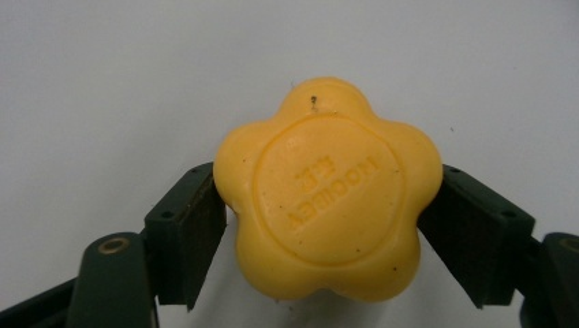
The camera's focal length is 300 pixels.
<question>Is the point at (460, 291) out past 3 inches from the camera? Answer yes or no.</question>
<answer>yes</answer>
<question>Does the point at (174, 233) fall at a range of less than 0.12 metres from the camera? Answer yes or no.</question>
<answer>yes</answer>
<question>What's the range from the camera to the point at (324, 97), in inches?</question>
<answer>2.9 inches</answer>
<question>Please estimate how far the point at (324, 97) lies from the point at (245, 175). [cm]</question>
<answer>2.7 centimetres</answer>
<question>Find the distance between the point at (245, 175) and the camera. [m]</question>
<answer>0.071 metres</answer>
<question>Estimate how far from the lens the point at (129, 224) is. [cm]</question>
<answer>12.0 centimetres</answer>
